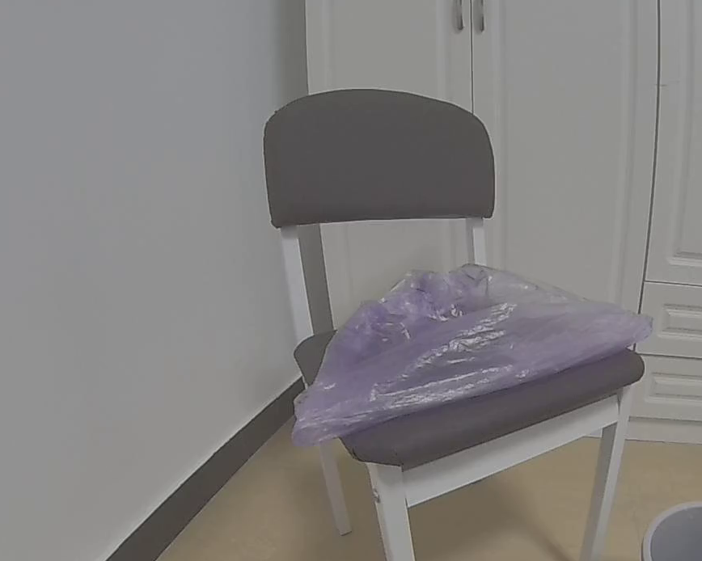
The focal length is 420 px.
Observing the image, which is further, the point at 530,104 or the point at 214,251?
the point at 214,251

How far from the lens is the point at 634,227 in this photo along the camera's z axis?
2.657 ft

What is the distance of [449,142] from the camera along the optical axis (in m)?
0.714

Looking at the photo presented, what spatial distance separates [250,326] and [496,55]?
2.951ft

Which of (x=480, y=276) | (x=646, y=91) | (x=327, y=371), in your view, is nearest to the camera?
(x=327, y=371)

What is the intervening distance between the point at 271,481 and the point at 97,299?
585 mm

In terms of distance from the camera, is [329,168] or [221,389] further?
[221,389]

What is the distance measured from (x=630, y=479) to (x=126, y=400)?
1124mm

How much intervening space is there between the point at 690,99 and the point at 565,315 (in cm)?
69.0

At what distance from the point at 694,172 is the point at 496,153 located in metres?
0.439

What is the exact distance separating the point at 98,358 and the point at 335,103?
0.603m

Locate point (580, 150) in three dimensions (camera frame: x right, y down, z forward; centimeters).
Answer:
(47.0, -30.8, 83.6)

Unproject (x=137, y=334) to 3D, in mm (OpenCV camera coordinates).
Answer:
(-441, 88, 856)

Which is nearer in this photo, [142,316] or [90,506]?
[90,506]

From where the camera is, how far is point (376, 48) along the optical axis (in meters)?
0.982

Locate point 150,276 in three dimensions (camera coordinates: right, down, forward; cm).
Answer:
(-42.2, -2.5, 90.0)

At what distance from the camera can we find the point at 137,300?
0.867 m

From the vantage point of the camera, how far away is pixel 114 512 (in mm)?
725

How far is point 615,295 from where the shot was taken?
2.796 feet

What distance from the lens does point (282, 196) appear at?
640 mm

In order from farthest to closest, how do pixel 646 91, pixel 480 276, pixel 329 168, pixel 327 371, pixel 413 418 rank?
pixel 646 91
pixel 329 168
pixel 480 276
pixel 327 371
pixel 413 418

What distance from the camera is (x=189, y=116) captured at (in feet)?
3.269

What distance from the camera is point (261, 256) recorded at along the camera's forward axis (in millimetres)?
1255
